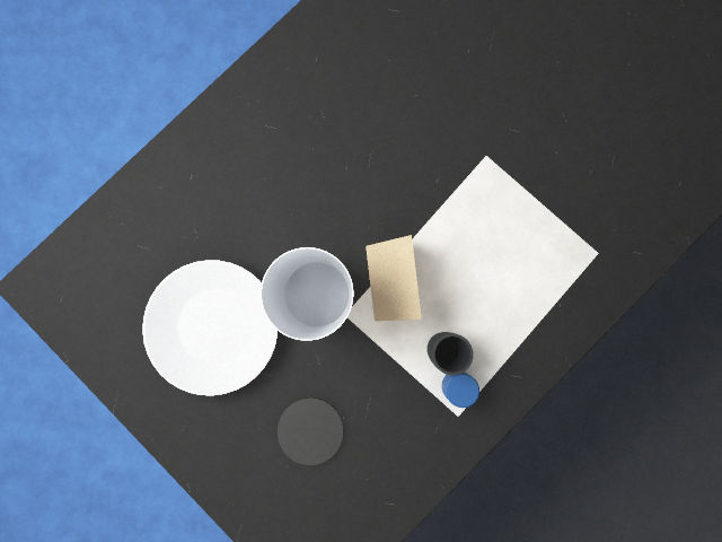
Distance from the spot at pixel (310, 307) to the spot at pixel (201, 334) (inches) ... 6 inches
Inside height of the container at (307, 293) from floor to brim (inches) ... 5 inches
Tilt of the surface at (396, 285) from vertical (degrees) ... 38°
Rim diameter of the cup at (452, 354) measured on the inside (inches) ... 2 inches
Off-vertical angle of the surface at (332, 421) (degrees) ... 90°
